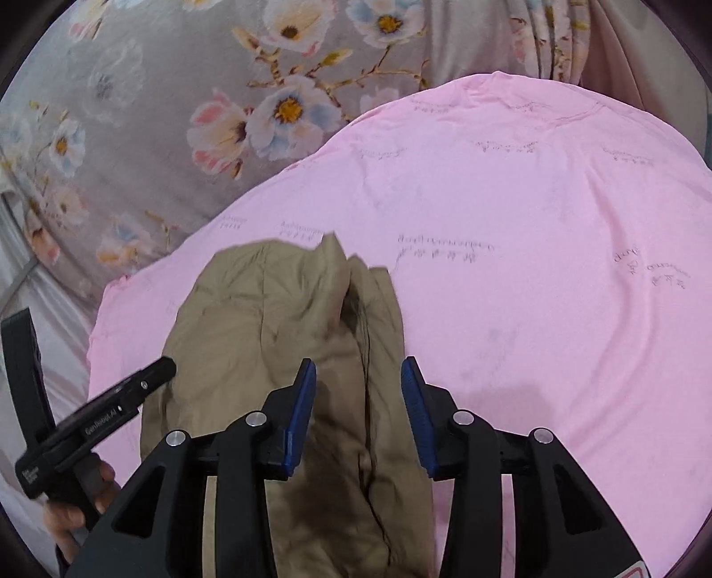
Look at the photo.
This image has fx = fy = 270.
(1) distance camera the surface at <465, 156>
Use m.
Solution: The surface at <465, 156> sits about 0.347 meters away.
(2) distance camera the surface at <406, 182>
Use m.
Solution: The surface at <406, 182> sits about 0.365 meters away.
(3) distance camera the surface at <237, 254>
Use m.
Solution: The surface at <237, 254> sits about 0.263 meters away.
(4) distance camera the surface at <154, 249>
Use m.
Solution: The surface at <154, 249> sits about 0.678 meters away.
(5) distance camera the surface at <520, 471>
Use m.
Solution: The surface at <520, 471> sits about 0.059 meters away.
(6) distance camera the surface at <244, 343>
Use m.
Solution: The surface at <244, 343> sits about 0.183 meters away.
